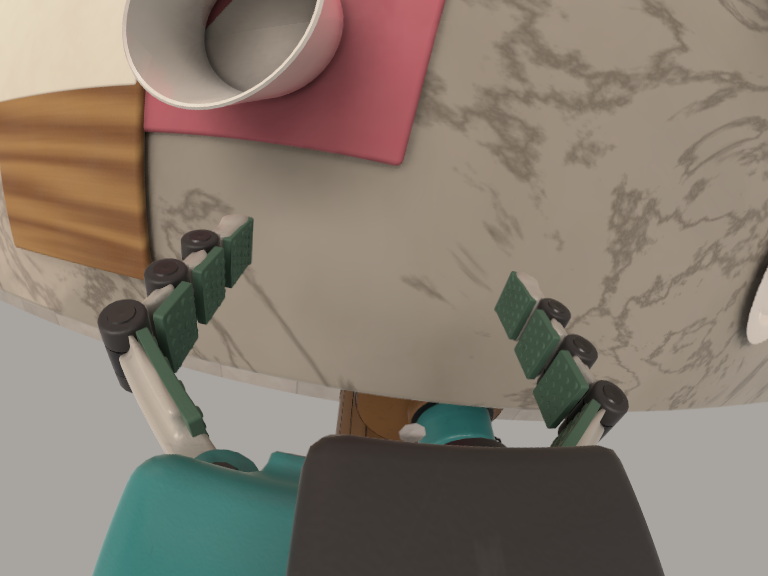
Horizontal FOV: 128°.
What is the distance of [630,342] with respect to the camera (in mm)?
343

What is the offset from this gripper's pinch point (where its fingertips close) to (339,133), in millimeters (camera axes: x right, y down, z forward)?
(-31, -99, 75)

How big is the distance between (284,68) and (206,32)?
0.432ft

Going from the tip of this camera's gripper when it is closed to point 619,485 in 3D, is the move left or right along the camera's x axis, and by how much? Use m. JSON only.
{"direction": "right", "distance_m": 0.023}

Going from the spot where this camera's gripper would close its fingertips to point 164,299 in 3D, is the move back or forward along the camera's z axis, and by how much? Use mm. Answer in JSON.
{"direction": "back", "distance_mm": 66}

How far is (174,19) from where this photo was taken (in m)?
0.138

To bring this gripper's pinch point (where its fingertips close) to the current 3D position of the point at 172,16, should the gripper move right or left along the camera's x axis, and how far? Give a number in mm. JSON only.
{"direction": "left", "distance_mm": 129}

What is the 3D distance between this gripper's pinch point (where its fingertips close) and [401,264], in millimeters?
139

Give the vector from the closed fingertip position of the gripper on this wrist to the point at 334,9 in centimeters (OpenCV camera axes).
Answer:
(-2.5, -13.7, -1.1)

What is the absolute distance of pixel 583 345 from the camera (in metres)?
0.108

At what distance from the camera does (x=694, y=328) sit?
0.336 metres

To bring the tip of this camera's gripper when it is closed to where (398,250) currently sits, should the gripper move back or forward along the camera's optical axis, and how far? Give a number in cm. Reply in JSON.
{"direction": "forward", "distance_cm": 13.1}

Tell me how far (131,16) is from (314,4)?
120mm

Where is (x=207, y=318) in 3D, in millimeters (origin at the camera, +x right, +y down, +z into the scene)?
(-61, 10, 107)

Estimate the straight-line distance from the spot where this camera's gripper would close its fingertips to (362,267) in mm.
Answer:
140

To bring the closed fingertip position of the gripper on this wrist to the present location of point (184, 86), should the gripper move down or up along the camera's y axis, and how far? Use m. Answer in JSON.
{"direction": "up", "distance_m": 0.106}

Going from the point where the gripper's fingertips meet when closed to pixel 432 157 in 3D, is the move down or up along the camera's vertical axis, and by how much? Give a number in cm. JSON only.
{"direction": "up", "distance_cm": 8.6}

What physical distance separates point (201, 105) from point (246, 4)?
117mm

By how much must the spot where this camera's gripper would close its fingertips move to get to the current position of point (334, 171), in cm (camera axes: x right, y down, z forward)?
(-3.6, -7.7, 9.5)

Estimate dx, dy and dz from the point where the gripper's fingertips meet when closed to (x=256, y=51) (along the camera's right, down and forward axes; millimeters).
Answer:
(-88, -155, 39)
